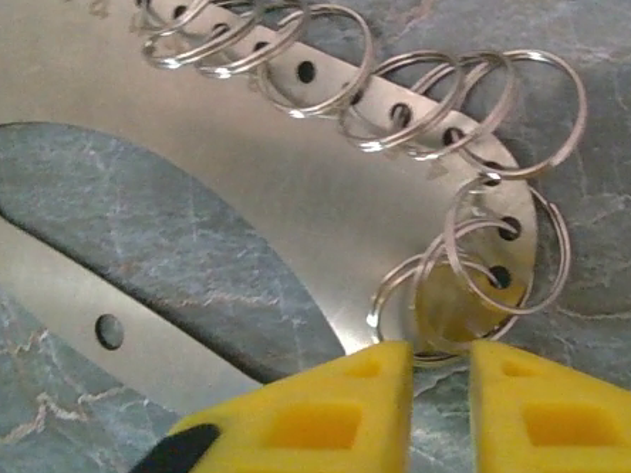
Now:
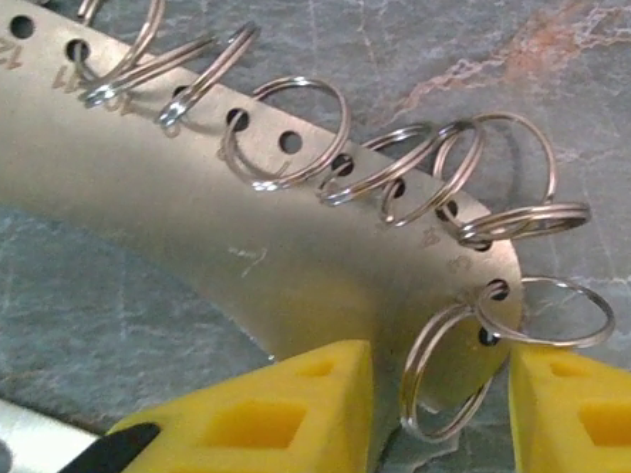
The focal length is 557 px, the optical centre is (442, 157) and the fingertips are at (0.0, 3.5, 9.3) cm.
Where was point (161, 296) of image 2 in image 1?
[219, 205]
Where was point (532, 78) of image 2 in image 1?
out of view
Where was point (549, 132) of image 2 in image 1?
[573, 33]
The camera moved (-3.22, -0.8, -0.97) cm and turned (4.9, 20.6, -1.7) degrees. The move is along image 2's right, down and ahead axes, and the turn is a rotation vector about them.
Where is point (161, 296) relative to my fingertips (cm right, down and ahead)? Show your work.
Match in image 1: (219, 205)
Lens distortion: small
Corrected for the turn = (219, 205) rotated by (-4.9, -20.6, 1.7) degrees = (-75, 261)
Parallax in x = -75 - 161 = -236 px
Pixels from centre = -75 - 442 = -517 px
Depth = (focal length * move right - pixels from centre * move ahead) / parallax = (557 * (-3.22) - (-517) * (-0.97)) / (-236) = (-1793.54 - 501.49) / (-236) = -2295.03 / (-236) = 9.7 cm
Right of the camera = (x - centre x) * depth / focal length = (161 - 442) * 9.7 / 557 = -4.9 cm
Down from the camera = (y - centre y) * depth / focal length = (296 - 157) * 9.7 / 557 = 2.4 cm
Offset = (right, down, depth) - fingertips = (-4.9, 2.4, 9.7) - (0.0, 3.5, 9.3) = (-4.9, -1.1, 0.4) cm
If I closed now, would that point be between the fingertips? maybe
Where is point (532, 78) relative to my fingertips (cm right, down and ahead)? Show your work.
Match in image 1: out of view, so can't triangulate
Depth ~ 10.6 cm
Right of the camera = (x - centre x) * depth / focal length = (532 - 442) * 10.6 / 557 = 1.7 cm
Down from the camera = (y - centre y) * depth / focal length = (78 - 157) * 10.6 / 557 = -1.5 cm
Offset = (right, down, depth) - fingertips = (1.7, -1.5, 10.6) - (0.0, 3.5, 9.3) = (1.7, -5.0, 1.3) cm
If I closed now, would that point be between the fingertips? no
